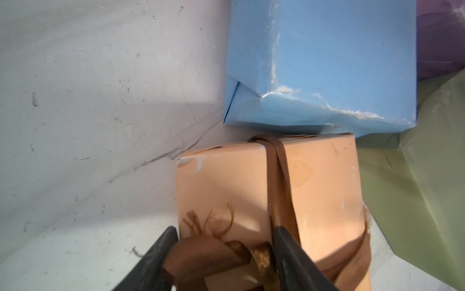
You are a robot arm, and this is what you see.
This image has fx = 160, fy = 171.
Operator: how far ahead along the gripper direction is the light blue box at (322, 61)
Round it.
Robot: approx. 2 inches
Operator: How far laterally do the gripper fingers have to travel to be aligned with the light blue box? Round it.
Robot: 2 inches to the right
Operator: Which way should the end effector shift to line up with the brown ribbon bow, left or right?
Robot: left
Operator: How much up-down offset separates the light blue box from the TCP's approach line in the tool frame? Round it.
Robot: 3 inches up
